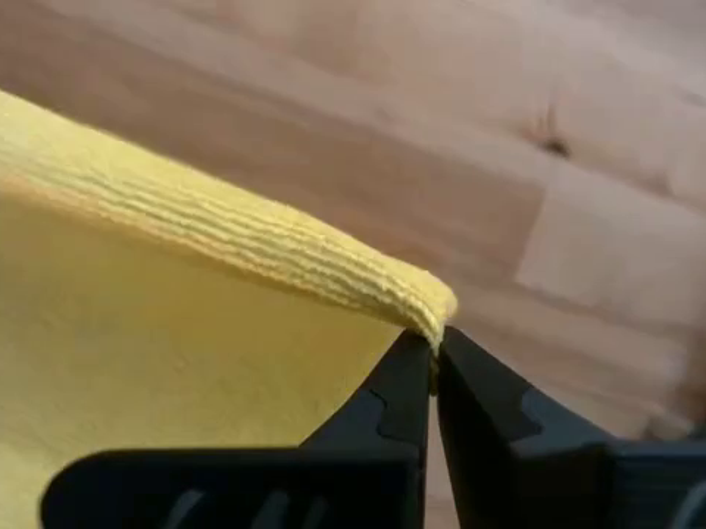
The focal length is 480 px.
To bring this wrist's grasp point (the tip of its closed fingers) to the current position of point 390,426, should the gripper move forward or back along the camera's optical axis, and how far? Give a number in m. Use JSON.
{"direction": "back", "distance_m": 0.046}

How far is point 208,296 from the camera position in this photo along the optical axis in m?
0.152

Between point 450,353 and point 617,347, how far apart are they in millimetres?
107

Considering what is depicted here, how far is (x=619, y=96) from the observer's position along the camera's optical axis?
15.5 cm

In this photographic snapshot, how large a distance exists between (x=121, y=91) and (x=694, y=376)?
21.9cm

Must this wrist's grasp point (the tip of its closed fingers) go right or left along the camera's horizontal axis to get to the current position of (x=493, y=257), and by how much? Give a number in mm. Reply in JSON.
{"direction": "right", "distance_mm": 29}

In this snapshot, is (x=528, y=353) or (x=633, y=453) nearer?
(x=633, y=453)

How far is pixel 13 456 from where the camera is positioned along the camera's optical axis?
15.9cm

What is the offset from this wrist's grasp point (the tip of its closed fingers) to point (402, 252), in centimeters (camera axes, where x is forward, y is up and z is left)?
(5.1, 2.3, 0.2)

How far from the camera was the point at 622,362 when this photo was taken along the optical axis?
0.162 metres

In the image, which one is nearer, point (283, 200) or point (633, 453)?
point (633, 453)

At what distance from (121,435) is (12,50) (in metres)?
0.125

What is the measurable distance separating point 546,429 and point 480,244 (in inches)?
4.15

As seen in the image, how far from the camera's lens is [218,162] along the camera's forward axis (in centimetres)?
15.6

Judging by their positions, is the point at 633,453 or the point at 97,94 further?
the point at 97,94

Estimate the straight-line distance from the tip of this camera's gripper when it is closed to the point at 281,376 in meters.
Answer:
0.065

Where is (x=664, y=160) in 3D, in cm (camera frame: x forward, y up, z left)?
(15.7, 3.6, -10.8)

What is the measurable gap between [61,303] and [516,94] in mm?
160

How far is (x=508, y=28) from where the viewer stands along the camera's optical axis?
15.3 cm

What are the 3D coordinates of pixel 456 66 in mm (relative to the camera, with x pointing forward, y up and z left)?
(154, 65, -34)

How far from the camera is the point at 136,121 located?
155mm

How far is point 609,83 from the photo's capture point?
155 mm

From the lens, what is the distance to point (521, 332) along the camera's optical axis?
6.35 inches

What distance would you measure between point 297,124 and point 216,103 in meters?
0.026

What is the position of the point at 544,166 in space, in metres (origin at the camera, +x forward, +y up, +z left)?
(0.157, 0.033, -0.065)
